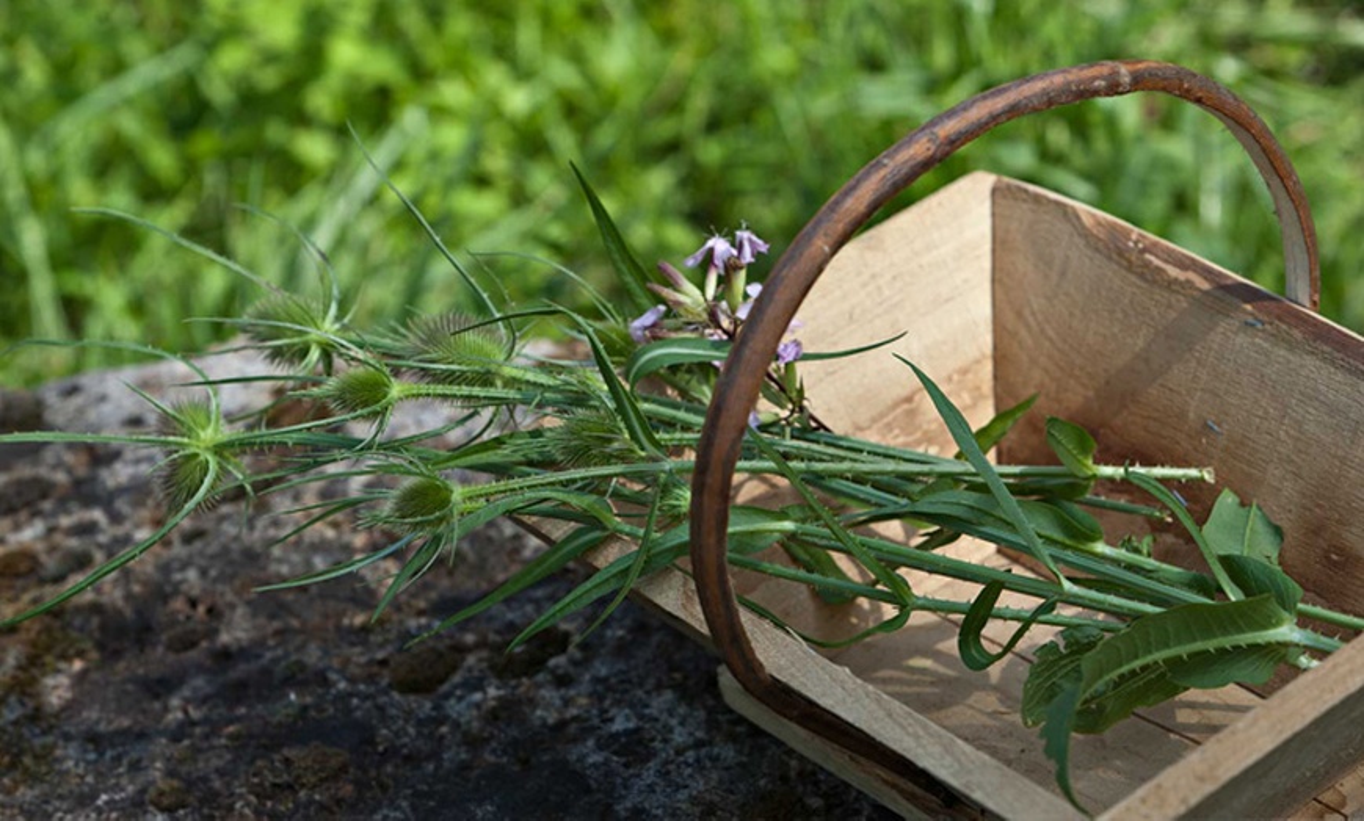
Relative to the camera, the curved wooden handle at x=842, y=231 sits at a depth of 108.7 centimetres.
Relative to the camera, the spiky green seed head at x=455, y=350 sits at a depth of 123.8 centimetres.
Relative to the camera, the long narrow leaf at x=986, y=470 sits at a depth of 120.0 centimetres.
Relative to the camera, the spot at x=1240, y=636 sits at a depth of 115.9 centimetres.
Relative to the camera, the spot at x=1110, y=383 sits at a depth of 144.4 centimetres.
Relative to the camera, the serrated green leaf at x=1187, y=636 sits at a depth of 114.5 centimetres.
